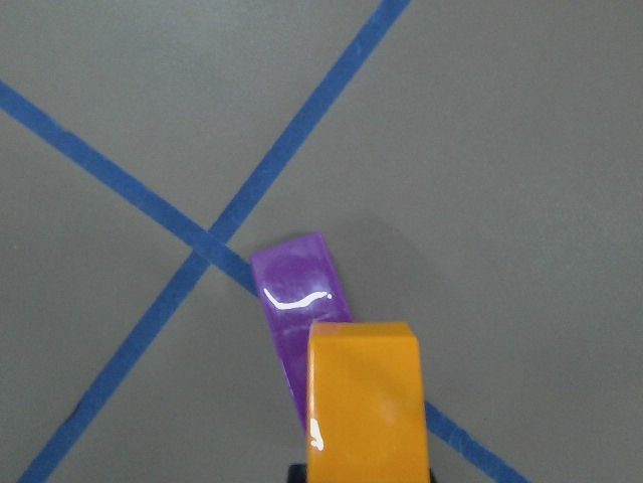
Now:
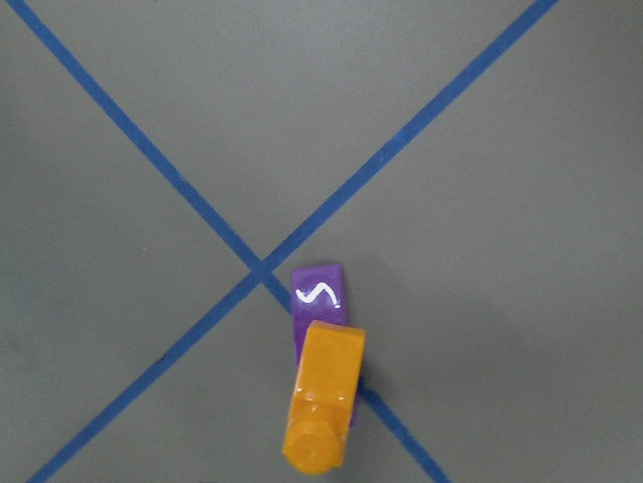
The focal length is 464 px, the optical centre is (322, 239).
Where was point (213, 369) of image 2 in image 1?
[160, 411]
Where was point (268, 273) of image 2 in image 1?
[220, 247]
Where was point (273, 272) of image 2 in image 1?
[228, 244]
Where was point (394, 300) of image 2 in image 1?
[412, 251]
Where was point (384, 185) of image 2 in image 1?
[369, 89]
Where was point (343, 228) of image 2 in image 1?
[320, 161]
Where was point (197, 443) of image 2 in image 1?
out of view
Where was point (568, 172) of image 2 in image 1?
[610, 33]
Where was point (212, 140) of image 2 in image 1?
[98, 62]
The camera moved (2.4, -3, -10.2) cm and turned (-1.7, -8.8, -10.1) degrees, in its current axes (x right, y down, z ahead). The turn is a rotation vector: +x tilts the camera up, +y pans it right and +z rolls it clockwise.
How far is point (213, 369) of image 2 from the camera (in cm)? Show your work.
Same point in image 1: (160, 411)
Lens distortion: small
Without the rotation = (160, 411) rotated by (1.7, 8.8, 10.1) degrees = (213, 365)
Shift in y = 365 − 369 = -4 px, too small to triangulate
Depth ≈ 32.0 cm
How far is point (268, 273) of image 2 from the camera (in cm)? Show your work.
Same point in image 1: (220, 247)
Lens distortion: small
Without the rotation = (220, 247) rotated by (1.7, 8.8, 10.1) degrees = (294, 222)
Shift in y = 222 − 273 = -51 px
Pixels from centre = 222 − 239 = -17 px
Depth = (focal length × move down − pixels from centre × move ahead) / shift = (464 × (-3) − (-17) × (-10.2)) / (-51) = (-1392 − 173.4) / (-51) = -1565.4 / (-51) = 30.7 cm
